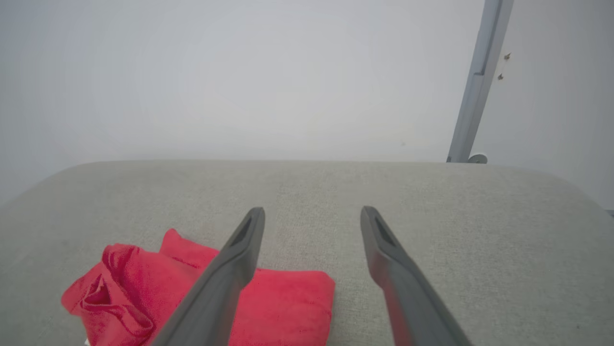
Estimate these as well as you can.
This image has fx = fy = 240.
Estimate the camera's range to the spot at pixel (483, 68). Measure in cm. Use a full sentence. The distance between the lens and the spot at pixel (483, 68) is 51 centimetres.
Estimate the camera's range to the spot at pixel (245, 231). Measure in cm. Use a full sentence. The distance between the lens and the spot at pixel (245, 231) is 9 centimetres.
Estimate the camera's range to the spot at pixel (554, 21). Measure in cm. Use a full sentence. The distance between the lens and the spot at pixel (554, 21) is 43 centimetres.
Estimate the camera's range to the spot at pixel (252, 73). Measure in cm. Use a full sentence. The distance between the lens and the spot at pixel (252, 73) is 55 centimetres.
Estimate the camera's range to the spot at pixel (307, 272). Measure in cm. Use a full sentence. The distance between the lens and the spot at pixel (307, 272) is 22 centimetres.
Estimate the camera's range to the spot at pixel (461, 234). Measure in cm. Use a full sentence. The distance between the lens and the spot at pixel (461, 234) is 26 centimetres.
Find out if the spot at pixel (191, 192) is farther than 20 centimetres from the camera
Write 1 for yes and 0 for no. 1
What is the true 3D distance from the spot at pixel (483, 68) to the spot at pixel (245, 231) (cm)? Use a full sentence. The spot at pixel (245, 231) lies at a distance from the spot at pixel (483, 68) of about 64 centimetres.
